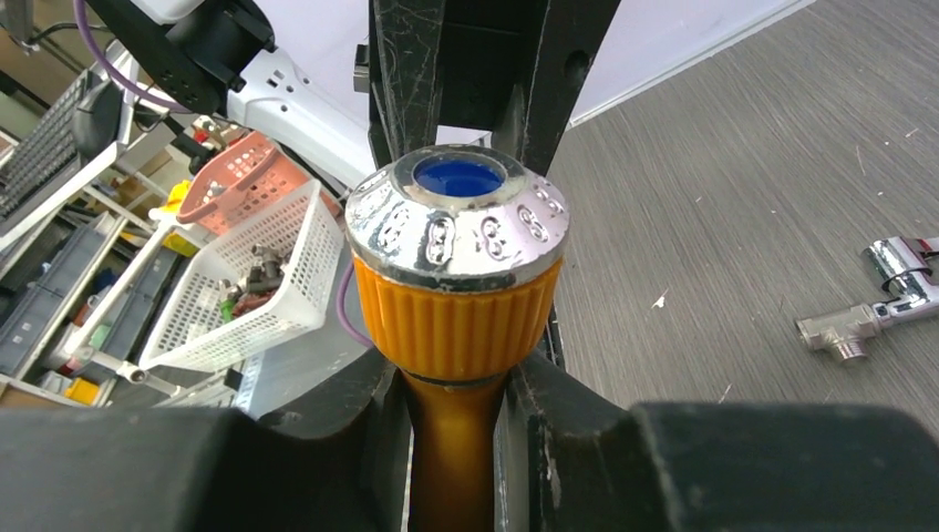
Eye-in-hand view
Q: Is the silver faucet on the gripper's right or left side?
A: To bring the tool in line with the silver faucet, nudge it right.
Q: By how much should the gripper move forward to bring its tips level with the silver faucet?
A: Only counting the approach direction, the silver faucet is forward of the fingertip plane by 9.4 centimetres.
Q: In which direction and by how much should the end effector translate sideways to align with the chrome cap?
A: I need to move sideways to line up with the chrome cap, and the move is 0.2 centimetres to the right.
